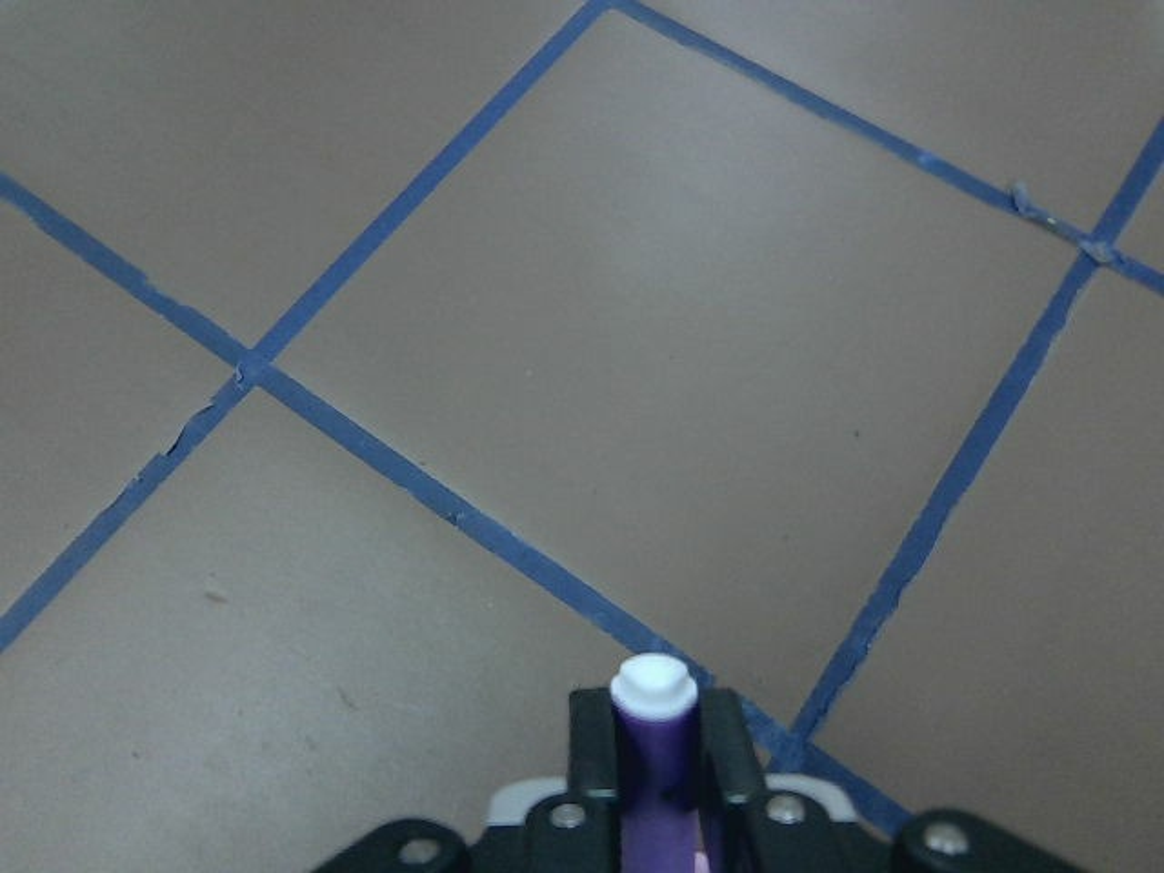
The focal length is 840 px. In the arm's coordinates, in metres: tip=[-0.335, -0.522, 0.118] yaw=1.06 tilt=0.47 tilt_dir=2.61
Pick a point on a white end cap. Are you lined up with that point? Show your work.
White end cap: pixel (652, 690)
Going straight down, the gripper lands at: (652, 741)
Offset right in the image ≈ -0.001 m
Offset up in the image ≈ 0.008 m
Image right, in the arm's axes = (cos(yaw), sin(yaw)) = (cos(1.06), sin(1.06)) = (0.489, 0.872)
Image up, in the arm's axes = (-sin(yaw), cos(yaw)) = (-0.872, 0.489)
Move = offset right × image right + offset up × image up = -0.001 × (0.489, 0.872) + 0.008 × (-0.872, 0.489) = (-0.007, 0.003) m
Target = tip + move = (-0.335, -0.522) + (-0.007, 0.003) = (-0.342, -0.519) m
Length of the move = √((-0.007)² + 0.003²) = 0.008 m
Lined up (within 0.02 m)? 0.008 < 0.02, so yes
